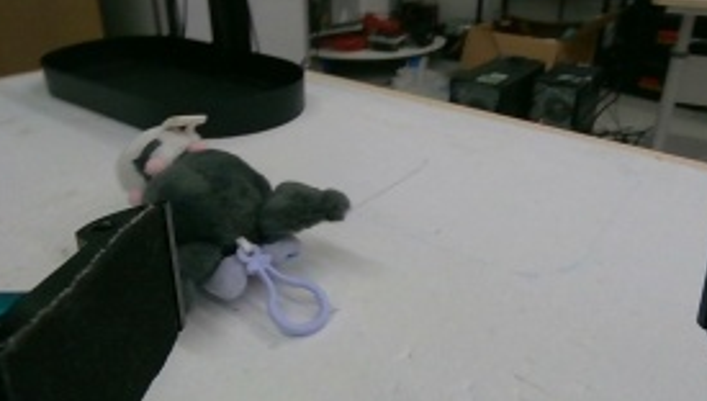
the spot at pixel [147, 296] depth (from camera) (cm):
8.2
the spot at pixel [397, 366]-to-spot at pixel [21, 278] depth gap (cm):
5.7
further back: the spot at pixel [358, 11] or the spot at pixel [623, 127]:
spot at pixel [358, 11]
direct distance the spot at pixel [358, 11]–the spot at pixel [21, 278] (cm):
303.8
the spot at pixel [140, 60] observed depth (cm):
64.5
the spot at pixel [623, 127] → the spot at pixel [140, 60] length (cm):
199.2
